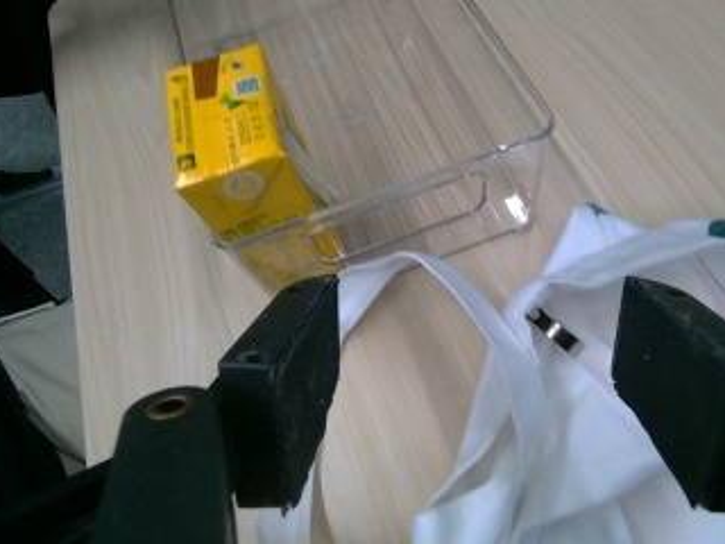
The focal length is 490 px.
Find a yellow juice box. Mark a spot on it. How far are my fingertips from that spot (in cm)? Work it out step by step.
Where the fingertips would meet: at (468, 309), depth ≈ 11.2 cm
Yellow juice box: at (241, 187), depth ≈ 17.7 cm
Forward = object depth − fingertip depth = 17.7 − 11.2 = 6.5 cm
Right of the fingertips ≈ -7.6 cm
Down from the fingertips ≈ -3.9 cm
Total distance = √(forward² + right² + down²) = √(6.5² + (-7.6)² + (-3.9)²) = 10.7 cm
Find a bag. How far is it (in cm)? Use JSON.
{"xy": [563, 479], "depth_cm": 18.4}
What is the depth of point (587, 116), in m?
0.310
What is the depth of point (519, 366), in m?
0.181
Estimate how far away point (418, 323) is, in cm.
25.8
